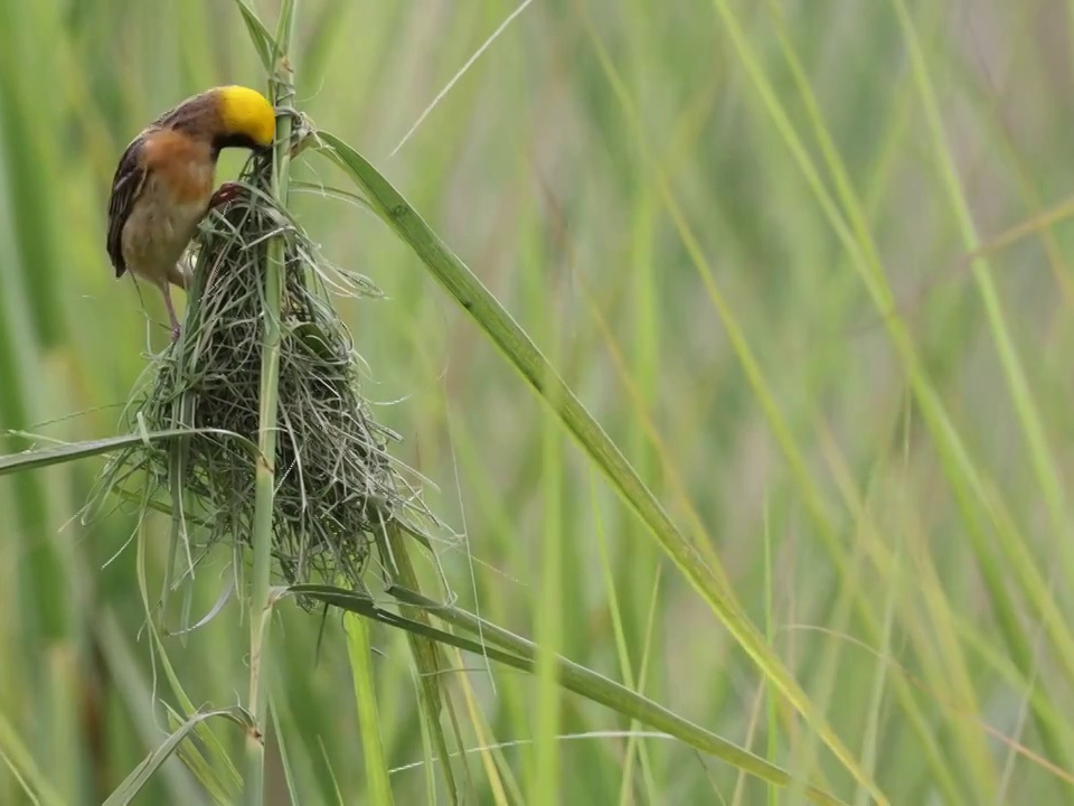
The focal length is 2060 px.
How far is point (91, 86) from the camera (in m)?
1.354
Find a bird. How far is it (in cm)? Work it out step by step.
Pixel: (179, 180)
Edges: (118, 278), (234, 86)
Apparent size = sqrt((234 - 118)**2 + (278 - 86)**2) = 224 px
Physical size ~ 12.0 cm
Depth = focal length * physical size / apparent size = 2060 * 12.0 / 224 = 110.4 cm
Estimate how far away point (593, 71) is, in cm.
151.7
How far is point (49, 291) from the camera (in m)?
1.223
